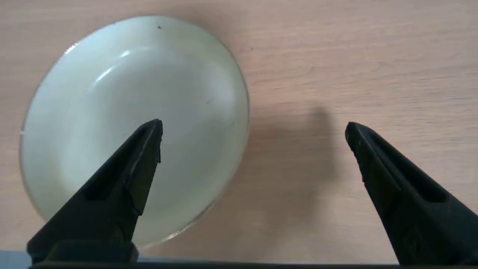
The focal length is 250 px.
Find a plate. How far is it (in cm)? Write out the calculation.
Pixel: (150, 69)
Edges: (33, 97), (241, 155)
Span in the image = sqrt((241 - 33)^2 + (155 - 97)^2) = 216 px
Actual span: about 14.0 cm
Distance from the camera = focal length * actual span / span in the image = 250 * 14.0 / 216 = 16.2 cm
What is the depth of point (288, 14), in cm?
18.1
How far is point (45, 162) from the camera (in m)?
0.153
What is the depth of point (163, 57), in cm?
18.1
